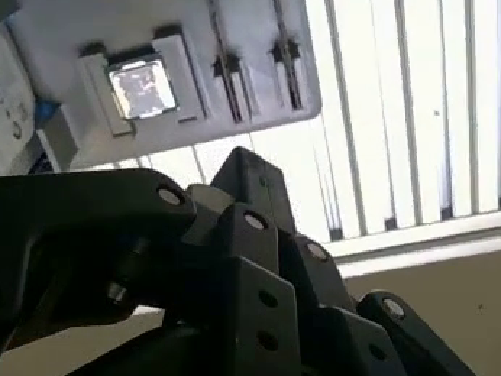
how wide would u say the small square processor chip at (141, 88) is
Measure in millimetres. Approximately 34 mm.
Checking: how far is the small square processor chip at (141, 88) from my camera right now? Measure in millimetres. Approximately 339 mm.
